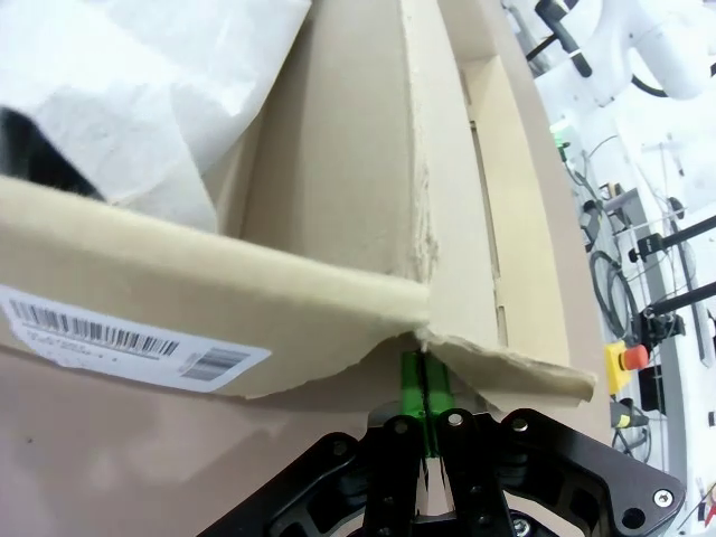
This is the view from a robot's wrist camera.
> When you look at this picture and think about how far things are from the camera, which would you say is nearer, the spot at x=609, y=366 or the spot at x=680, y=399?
spot at x=609, y=366
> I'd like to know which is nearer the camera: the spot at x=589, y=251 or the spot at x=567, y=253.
spot at x=567, y=253
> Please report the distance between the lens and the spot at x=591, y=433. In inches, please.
11.9
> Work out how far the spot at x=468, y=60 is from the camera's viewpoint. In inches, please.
14.2
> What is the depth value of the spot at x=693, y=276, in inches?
35.6
